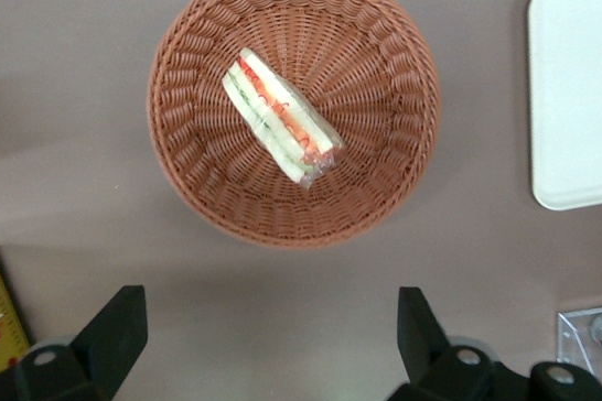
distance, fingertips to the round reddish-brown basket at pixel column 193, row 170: 319 mm
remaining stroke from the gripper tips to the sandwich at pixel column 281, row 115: 231 mm
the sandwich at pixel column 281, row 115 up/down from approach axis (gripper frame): up: 51 mm
